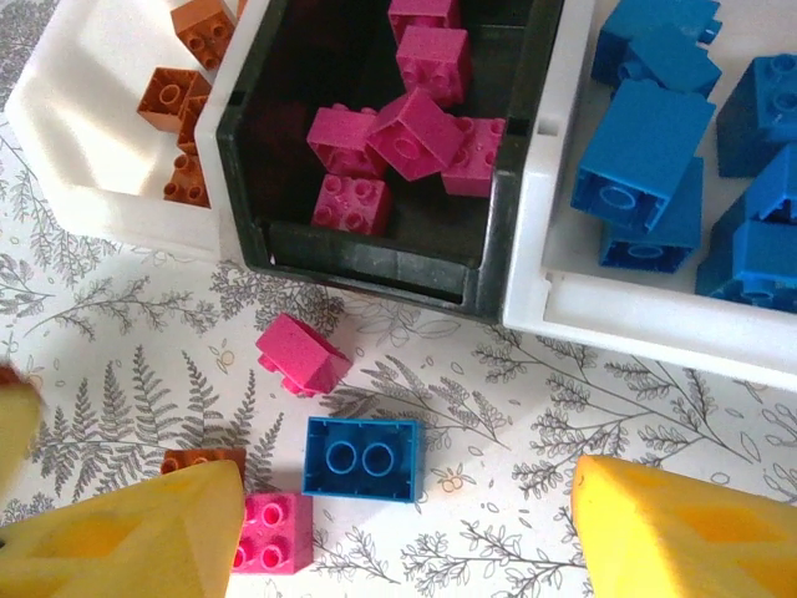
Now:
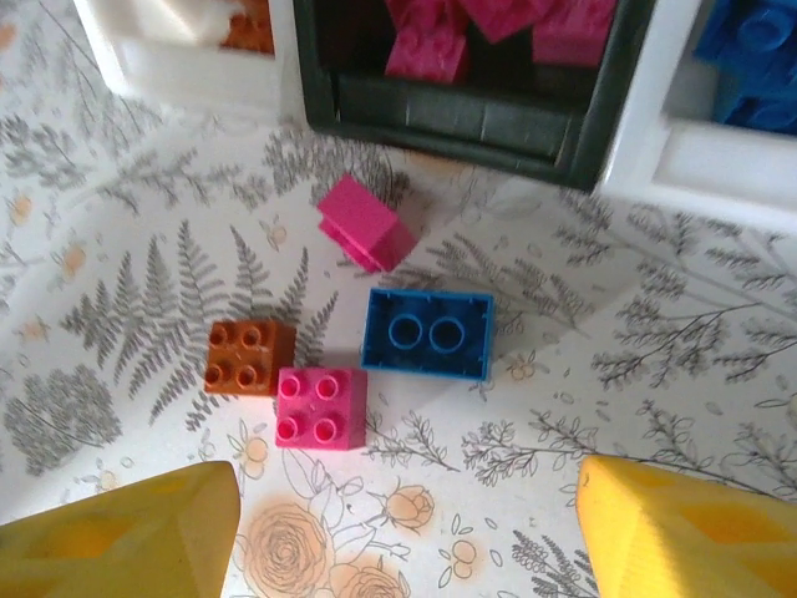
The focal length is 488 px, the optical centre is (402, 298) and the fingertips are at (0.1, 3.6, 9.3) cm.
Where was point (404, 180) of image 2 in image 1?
[339, 303]
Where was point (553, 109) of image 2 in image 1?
[453, 260]
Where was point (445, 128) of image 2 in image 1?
[365, 270]
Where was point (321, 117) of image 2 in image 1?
[257, 260]
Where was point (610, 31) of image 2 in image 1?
[490, 203]
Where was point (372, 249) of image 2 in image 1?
[308, 383]
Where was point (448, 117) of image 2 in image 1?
[367, 262]
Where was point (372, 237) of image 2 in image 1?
[308, 371]
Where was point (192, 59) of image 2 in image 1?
[138, 207]
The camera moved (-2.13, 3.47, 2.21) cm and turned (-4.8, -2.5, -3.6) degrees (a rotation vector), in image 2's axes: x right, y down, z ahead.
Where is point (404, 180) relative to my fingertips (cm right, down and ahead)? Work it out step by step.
In image 1: (339, 303)
Lens distortion: small
With the camera's turn undone = (339, 303) rotated by (4.8, 2.5, 3.6) degrees = (361, 259)
Disparity in y = 259 - 180 = 79 px
Pixels from centre = 259 - 298 = -39 px
Depth = (focal length * move down - pixels from centre * move ahead) / disparity = (488 * 3.47 - (-39) * 2.21) / 79 = (1693.36 - (-86.19)) / 79 = 1779.55 / 79 = 22.5 cm
Right of the camera = (x - centre x) * depth / focal length = (404 - 402) * 22.5 / 488 = 0.1 cm
Down from the camera = (y - centre y) * depth / focal length = (180 - 298) * 22.5 / 488 = -5.4 cm
Offset = (right, down, depth) - fingertips = (0.1, -5.4, 22.5) - (0.1, 3.6, 9.3) = (0.0, -9.0, 13.2) cm
Between the fingers? no
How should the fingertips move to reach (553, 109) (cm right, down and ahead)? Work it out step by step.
In image 1: (453, 260)
Lens distortion: small
With the camera's turn undone = (453, 260) rotated by (4.8, 2.5, 3.6) degrees = (479, 222)
Disparity in y = 222 - 109 = 113 px
Pixels from centre = 222 - 298 = -76 px
Depth = (focal length * move down - pixels from centre * move ahead) / disparity = (488 * 3.47 - (-76) * 2.21) / 113 = (1693.36 - (-167.96)) / 113 = 1861.32 / 113 = 16.5 cm
Right of the camera = (x - centre x) * depth / focal length = (553 - 402) * 16.5 / 488 = 5.1 cm
Down from the camera = (y - centre y) * depth / focal length = (109 - 298) * 16.5 / 488 = -6.4 cm
Offset = (right, down, depth) - fingertips = (5.1, -6.4, 16.5) - (0.1, 3.6, 9.3) = (5.0, -10.0, 7.2) cm
Between the fingers? no
